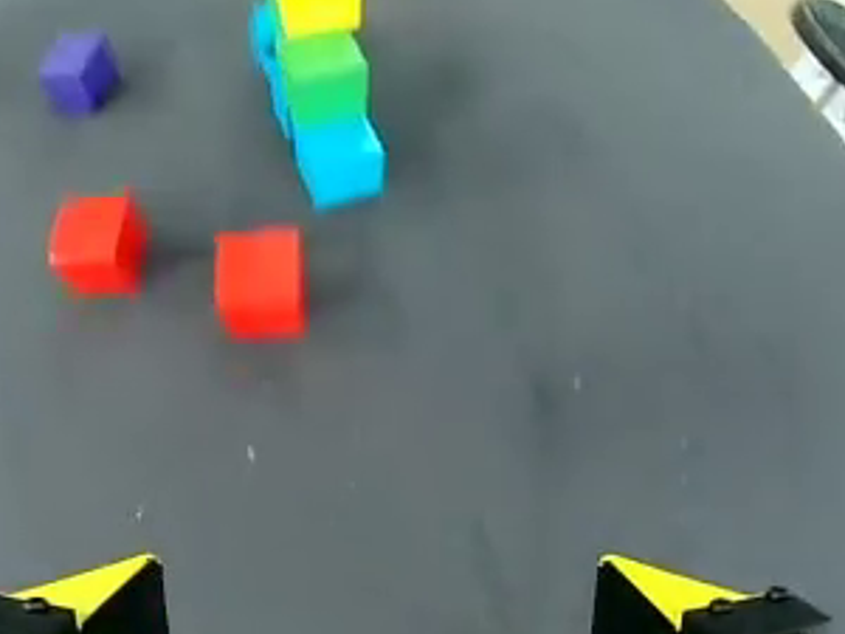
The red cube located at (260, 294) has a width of 31 millimeters.
